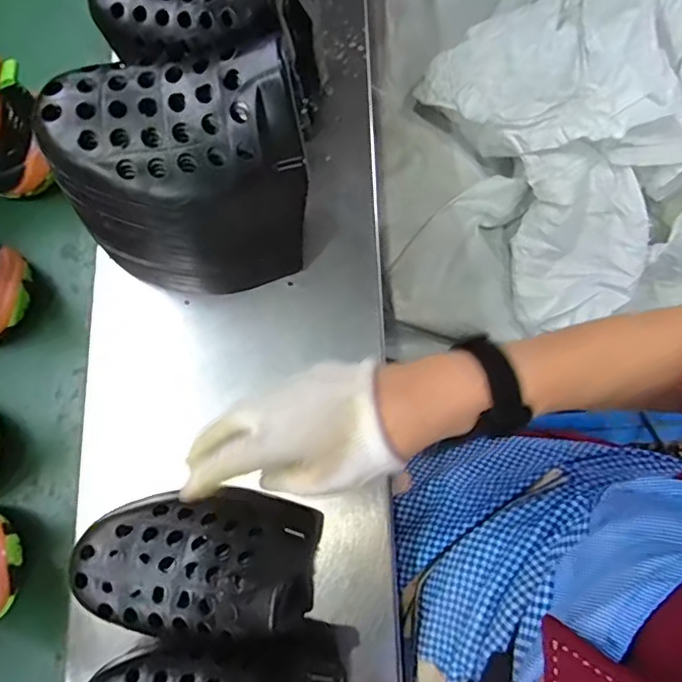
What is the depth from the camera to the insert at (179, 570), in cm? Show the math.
Edges: (68, 566), (314, 558)
True size across the line of sight ≈ 15.1 cm
Size in the image = √((314 - 68)² + (566 - 558)²) = 246 px
Focal length ≈ 530 px
Distance from the camera = focal length · true size / size in the image = 530 · 15.1 / 246 = 32.5 cm
